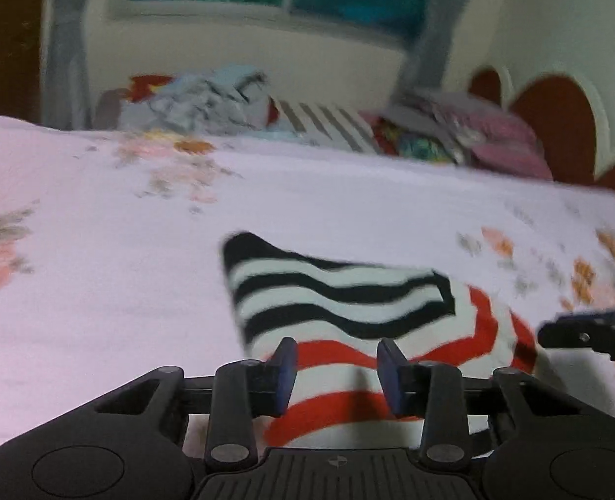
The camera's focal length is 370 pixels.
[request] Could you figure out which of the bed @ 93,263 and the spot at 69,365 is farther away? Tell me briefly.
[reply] Probably the bed @ 93,263.
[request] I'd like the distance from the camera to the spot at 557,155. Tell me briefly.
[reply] 4.4 feet, roughly.
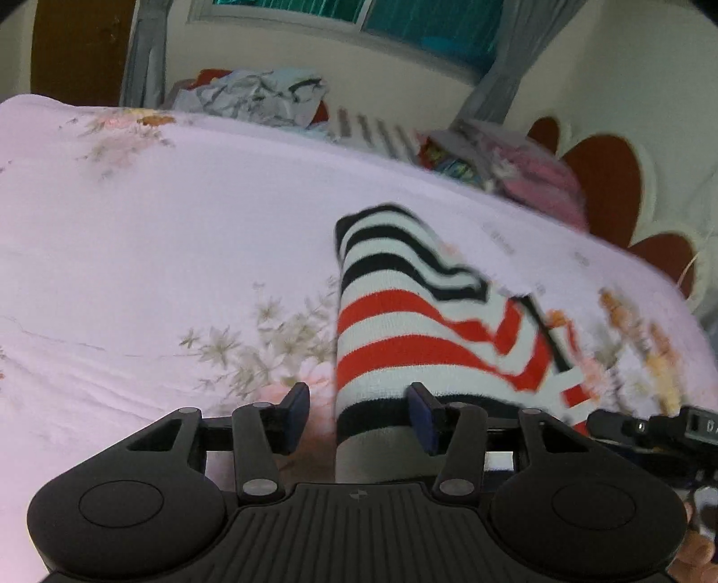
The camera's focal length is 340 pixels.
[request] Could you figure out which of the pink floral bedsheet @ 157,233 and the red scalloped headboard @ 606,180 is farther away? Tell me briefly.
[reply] Probably the red scalloped headboard.
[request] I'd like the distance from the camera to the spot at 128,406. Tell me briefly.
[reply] 0.5 feet, roughly.
